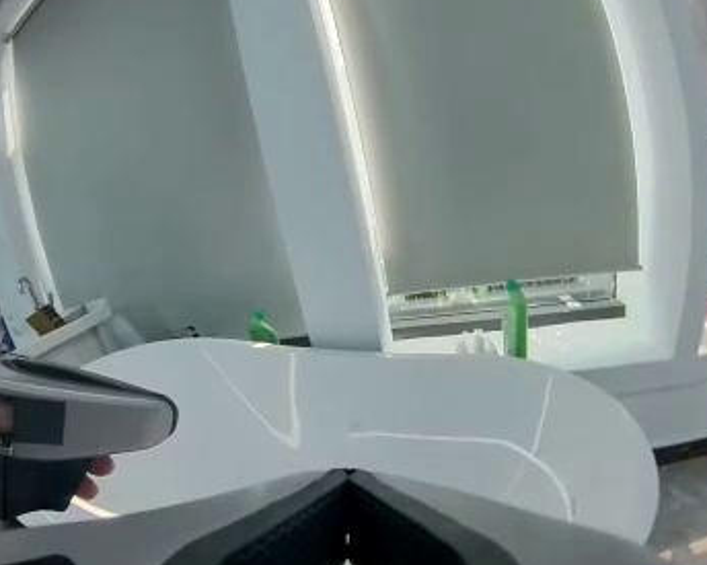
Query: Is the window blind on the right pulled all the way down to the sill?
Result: No, it stops short of the sill.
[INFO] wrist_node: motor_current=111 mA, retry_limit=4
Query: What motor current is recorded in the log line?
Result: 111 mA
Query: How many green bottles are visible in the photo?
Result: There are two green bottles visible.
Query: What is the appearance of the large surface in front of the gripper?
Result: A glossy white surface with rounded ends.
Query: Estimate depth: the surface at x=202, y=202. Report lengths in centimetres.
Result: about 97 centimetres
Query: the depth at the spot at x=407, y=420? Report lengths in centimetres.
Result: about 73 centimetres
